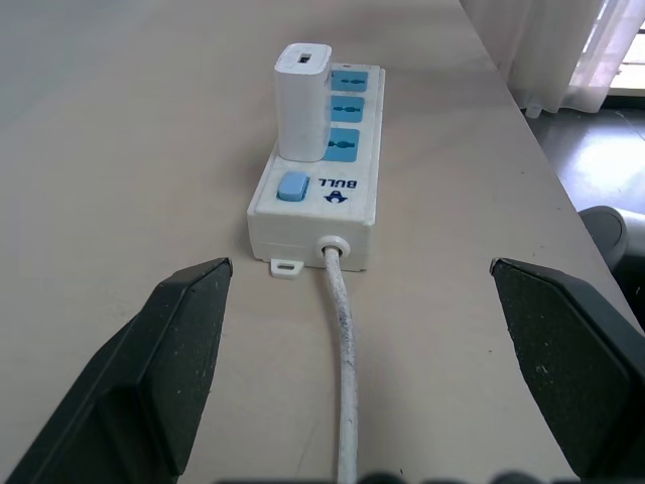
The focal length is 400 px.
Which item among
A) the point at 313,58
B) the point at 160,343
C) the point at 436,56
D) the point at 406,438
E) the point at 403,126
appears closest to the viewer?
the point at 160,343

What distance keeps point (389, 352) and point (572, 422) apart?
96 millimetres

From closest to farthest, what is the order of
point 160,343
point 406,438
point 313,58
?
point 160,343
point 406,438
point 313,58

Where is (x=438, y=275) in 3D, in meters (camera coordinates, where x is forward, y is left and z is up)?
(0.195, -0.057, -0.016)

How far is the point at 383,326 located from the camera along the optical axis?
0.174 meters

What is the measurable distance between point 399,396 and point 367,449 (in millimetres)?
23

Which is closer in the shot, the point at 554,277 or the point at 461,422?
the point at 554,277

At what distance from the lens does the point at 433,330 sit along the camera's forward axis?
0.565 ft

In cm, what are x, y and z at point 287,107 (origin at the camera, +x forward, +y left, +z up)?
(17.6, 1.6, 6.0)

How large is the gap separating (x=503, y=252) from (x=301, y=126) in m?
0.121

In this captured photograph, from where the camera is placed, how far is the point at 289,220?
17.3 cm

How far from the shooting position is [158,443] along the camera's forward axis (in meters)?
0.064

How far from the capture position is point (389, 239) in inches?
8.33

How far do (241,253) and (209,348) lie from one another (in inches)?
4.58

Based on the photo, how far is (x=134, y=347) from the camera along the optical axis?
0.205 ft

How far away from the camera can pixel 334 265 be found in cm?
17.5

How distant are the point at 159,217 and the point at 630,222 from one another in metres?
0.369

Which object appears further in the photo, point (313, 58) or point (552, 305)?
point (313, 58)

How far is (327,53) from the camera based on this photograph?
6.99 inches

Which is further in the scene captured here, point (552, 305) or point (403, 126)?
point (403, 126)

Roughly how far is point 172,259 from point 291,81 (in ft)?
0.333

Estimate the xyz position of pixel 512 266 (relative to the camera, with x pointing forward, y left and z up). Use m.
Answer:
(0.092, -0.044, -0.005)

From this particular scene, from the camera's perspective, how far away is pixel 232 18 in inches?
17.33
